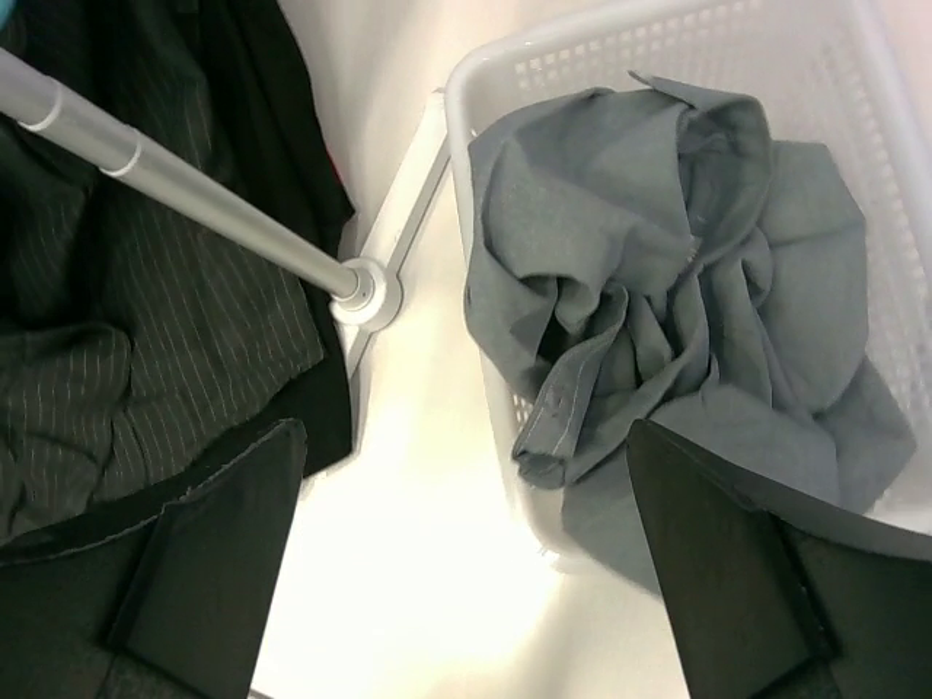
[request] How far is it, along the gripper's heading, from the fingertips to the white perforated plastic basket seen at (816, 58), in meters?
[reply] Around 0.304 m to go.
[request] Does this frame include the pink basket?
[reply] no
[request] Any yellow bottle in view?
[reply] no
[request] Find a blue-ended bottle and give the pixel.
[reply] This photo doesn't show any blue-ended bottle.
